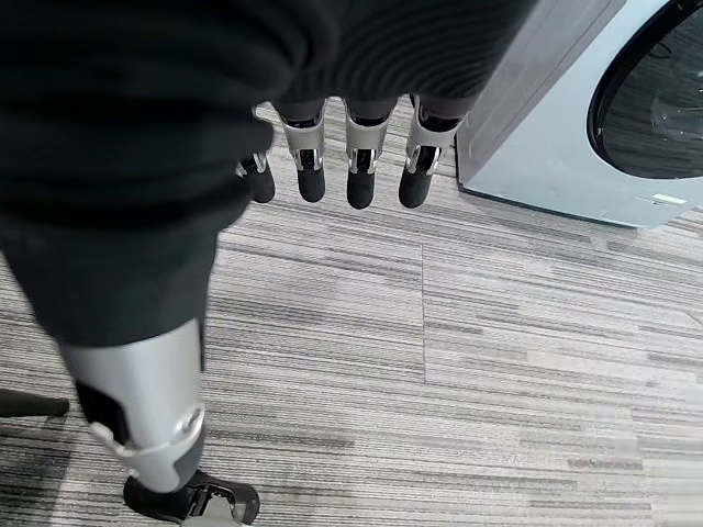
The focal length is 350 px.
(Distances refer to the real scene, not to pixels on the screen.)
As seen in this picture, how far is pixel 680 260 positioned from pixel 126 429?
132.4 cm

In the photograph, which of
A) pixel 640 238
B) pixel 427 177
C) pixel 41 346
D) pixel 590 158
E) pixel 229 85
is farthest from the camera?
pixel 640 238

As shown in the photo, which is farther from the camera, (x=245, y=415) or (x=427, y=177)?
(x=245, y=415)

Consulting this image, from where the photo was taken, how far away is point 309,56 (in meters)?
0.07

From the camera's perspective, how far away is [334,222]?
0.73 m

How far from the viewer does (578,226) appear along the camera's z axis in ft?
2.93

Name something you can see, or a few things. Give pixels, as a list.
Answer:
- washing machine (593, 111)
- striped floor (441, 362)

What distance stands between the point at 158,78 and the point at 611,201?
1037mm

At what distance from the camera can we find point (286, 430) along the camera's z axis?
0.56m

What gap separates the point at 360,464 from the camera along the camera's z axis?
56.4 centimetres

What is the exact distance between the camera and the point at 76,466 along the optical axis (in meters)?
0.48

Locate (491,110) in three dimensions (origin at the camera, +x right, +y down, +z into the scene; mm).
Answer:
(356, -383, 775)

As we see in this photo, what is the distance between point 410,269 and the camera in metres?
0.73

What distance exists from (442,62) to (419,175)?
0.270 feet

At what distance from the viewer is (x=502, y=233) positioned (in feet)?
2.71

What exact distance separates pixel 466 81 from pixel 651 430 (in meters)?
0.97

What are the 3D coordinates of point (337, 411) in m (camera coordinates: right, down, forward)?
(0.008, 0.223, 0.589)
